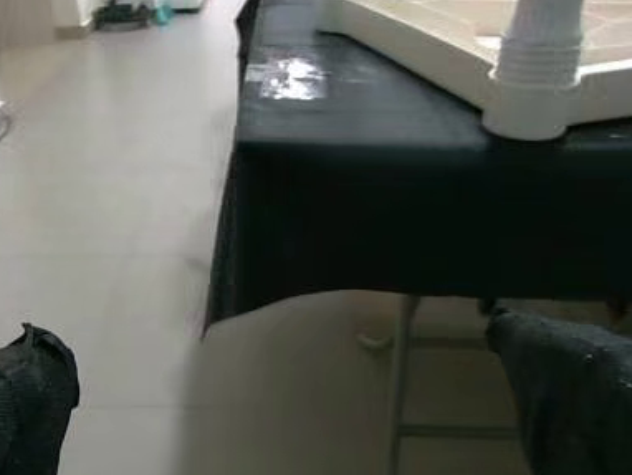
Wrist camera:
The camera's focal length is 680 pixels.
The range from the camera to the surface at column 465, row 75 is 0.51m.
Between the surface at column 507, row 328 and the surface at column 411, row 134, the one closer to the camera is the surface at column 507, row 328.
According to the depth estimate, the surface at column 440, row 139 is 0.44m from the camera.
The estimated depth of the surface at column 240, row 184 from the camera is 0.42m.
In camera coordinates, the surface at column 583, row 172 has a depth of 0.43m.
